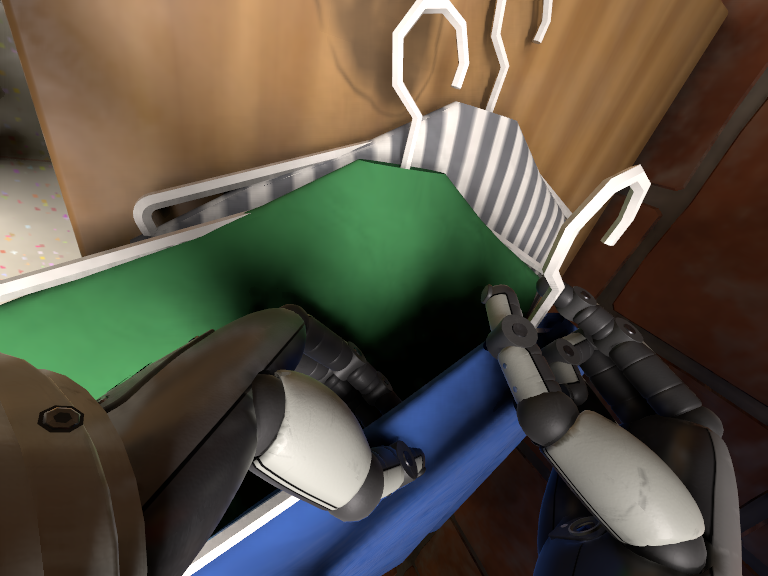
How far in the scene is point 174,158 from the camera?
0.15 metres

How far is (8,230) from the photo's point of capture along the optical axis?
2.376 feet

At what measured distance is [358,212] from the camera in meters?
0.17

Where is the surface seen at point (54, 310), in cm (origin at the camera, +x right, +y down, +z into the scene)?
(-13.6, 0.9, 12.5)

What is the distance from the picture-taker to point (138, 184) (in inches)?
6.00

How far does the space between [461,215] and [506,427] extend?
15.4 centimetres

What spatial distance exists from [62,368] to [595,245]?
1.679ft

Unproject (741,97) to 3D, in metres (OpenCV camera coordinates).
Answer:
(0.341, -0.182, 0.289)

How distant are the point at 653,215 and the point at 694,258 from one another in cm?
6.2

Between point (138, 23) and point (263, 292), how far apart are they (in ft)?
0.40

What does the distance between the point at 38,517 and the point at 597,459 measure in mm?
113

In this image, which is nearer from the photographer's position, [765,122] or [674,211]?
[765,122]

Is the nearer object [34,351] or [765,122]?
[34,351]

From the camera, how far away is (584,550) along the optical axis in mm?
92

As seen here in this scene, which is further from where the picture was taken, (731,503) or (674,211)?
(674,211)

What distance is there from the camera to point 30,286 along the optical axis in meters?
0.12

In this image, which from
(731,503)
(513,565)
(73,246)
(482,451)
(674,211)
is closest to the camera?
(731,503)

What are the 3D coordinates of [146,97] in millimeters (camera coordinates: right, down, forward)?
(-107, -86, 136)

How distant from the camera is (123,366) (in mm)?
148

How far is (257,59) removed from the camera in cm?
14.7

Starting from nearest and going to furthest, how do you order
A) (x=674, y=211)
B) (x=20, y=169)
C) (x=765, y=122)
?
1. (x=765, y=122)
2. (x=674, y=211)
3. (x=20, y=169)

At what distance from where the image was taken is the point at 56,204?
73.8 centimetres

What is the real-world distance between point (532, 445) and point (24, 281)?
2.005ft
